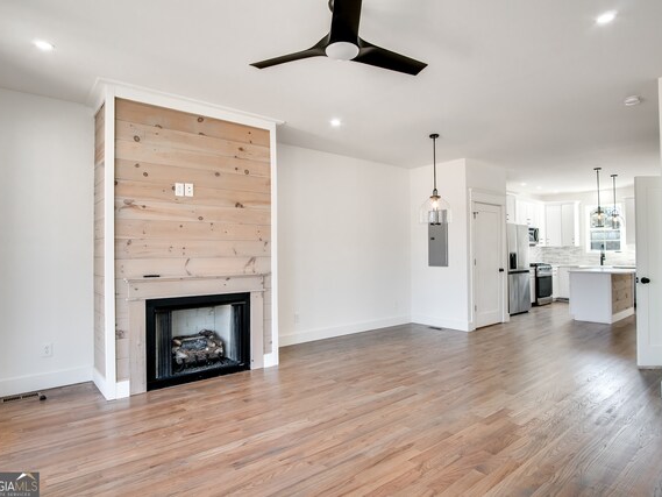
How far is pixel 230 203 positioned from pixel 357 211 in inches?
97.6

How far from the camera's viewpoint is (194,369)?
3.81 meters

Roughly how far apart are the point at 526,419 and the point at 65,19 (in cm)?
410

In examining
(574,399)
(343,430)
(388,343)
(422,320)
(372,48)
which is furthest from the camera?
(422,320)

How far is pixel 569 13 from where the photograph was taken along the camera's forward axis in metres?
2.28

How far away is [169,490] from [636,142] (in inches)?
248

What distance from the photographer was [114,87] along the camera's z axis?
3.30 meters

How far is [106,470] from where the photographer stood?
2.21 metres

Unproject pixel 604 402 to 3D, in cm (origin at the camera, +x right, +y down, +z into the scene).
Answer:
(223, 125, 309)

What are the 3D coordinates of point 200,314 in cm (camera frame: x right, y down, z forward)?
(-137, 70, 405)

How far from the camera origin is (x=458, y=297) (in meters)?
5.94

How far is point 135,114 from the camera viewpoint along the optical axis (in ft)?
11.3

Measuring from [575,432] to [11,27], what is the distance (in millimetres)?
4576

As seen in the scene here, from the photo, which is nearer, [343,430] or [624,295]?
[343,430]

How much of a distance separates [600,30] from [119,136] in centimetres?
373

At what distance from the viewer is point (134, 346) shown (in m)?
3.39

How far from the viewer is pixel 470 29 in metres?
2.47

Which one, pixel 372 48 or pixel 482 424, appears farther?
pixel 482 424

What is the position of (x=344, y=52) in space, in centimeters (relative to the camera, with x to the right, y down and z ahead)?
(8, -105, 206)

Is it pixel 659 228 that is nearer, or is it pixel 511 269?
pixel 659 228

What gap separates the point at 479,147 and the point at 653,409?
354 centimetres

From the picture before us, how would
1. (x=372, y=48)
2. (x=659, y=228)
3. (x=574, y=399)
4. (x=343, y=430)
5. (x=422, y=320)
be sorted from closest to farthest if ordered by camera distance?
(x=372, y=48), (x=343, y=430), (x=574, y=399), (x=659, y=228), (x=422, y=320)

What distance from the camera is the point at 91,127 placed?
12.4ft
